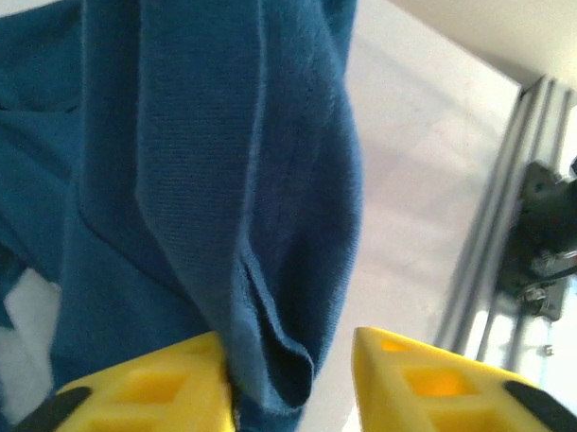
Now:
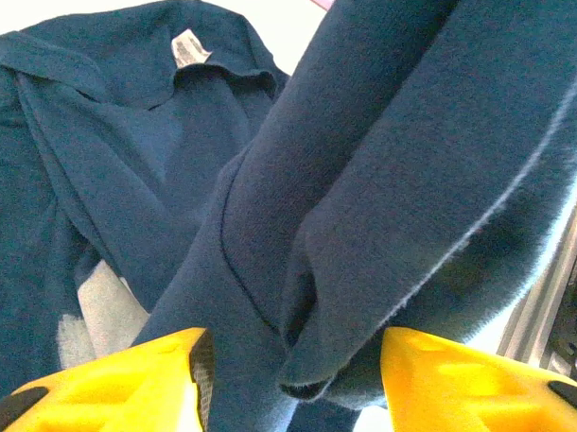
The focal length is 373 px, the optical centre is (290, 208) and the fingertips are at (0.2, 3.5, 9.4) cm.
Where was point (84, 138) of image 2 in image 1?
[0, 149]
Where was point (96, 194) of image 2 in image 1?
[15, 204]
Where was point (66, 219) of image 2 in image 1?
out of view
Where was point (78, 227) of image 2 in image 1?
out of view
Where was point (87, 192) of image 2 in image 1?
[6, 202]
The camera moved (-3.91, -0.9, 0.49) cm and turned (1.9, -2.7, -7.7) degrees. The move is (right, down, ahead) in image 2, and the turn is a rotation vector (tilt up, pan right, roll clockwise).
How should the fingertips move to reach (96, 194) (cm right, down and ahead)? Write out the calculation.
In image 1: (15, 204)
Lens distortion: small
Corrected for the turn = (15, 204) rotated by (-1.9, 2.7, 7.7) degrees = (44, 182)
Parallax in x = 44 − 96 = -52 px
Pixels from centre = 44 − 290 = -246 px
Depth = (focal length × move right − pixels from centre × move ahead) / parallax = (373 × (-3.91) − (-246) × 0.49) / (-52) = (-1458.43 − (-120.54)) / (-52) = -1337.89 / (-52) = 25.7 cm
Right of the camera ≈ -13.5 cm
Down from the camera ≈ -1.0 cm
From the fingertips = (right, down, depth) − fingertips = (-13.5, -1.0, 25.7) − (0.2, 3.5, 9.4) = (-13.7, -4.5, 16.3) cm
Would the fingertips close on that exact spot? no
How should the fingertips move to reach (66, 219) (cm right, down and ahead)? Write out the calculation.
In image 1: out of view, so can't triangulate
Estimated depth ≈ 24.5 cm
Right of the camera ≈ -14.9 cm
Down from the camera ≈ 0.8 cm
From the fingertips = (right, down, depth) − fingertips = (-14.9, 0.8, 24.5) − (0.2, 3.5, 9.4) = (-15.1, -2.7, 15.1) cm
Would the fingertips close on that exact spot? no
